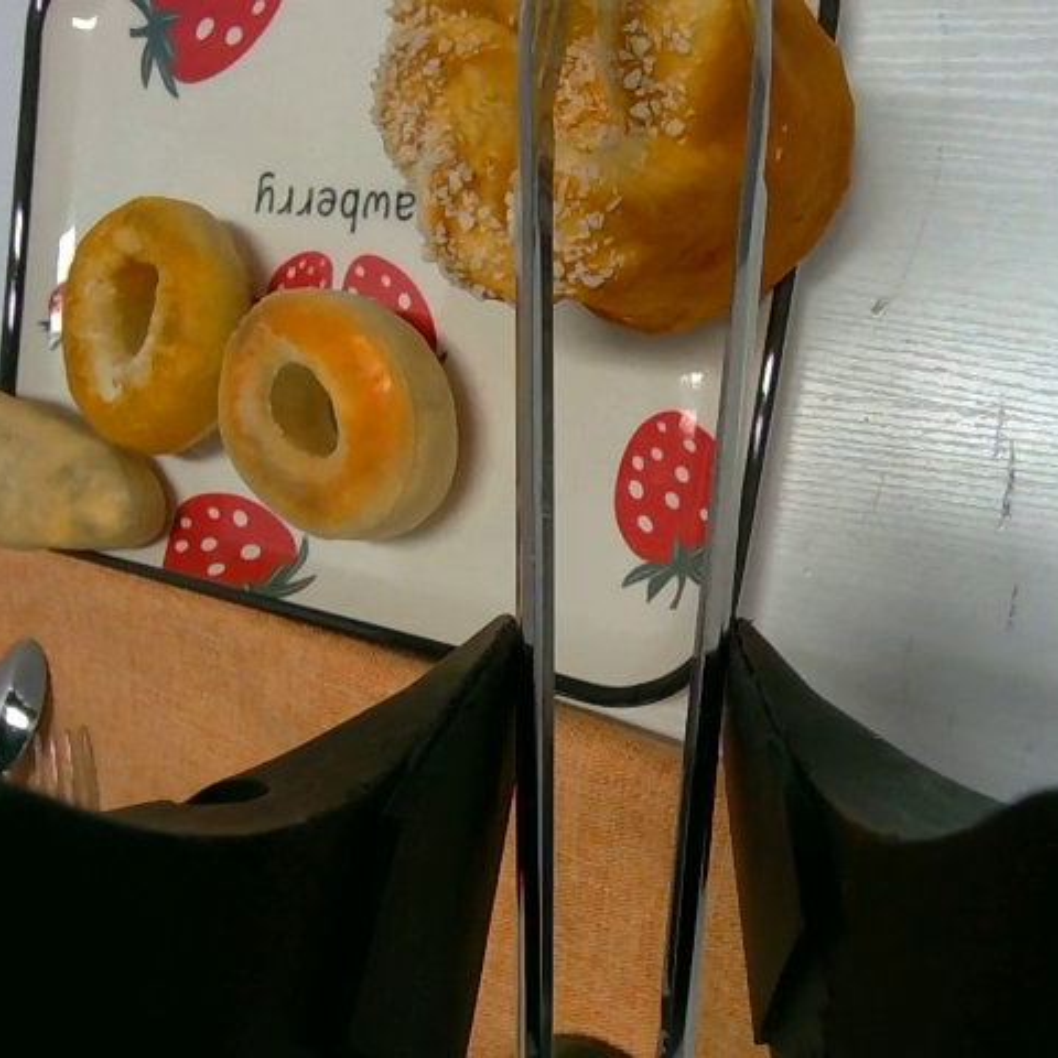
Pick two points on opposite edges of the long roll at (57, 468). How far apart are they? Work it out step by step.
True span ≈ 5.8 cm
Edges: (37, 550), (70, 415)
Span in pixels = sqrt((70 - 37)^2 + (550 - 415)^2) = 139 px
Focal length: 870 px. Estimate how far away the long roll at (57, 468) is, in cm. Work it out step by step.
Depth = focal length * true span / span in pixels = 870 * 5.8 / 139 = 36.3 cm
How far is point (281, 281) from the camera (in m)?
0.345
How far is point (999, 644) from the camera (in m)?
0.260
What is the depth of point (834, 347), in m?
0.272
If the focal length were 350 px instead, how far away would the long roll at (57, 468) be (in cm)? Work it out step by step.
Depth = focal length * true span / span in pixels = 350 * 5.8 / 139 = 14.6 cm
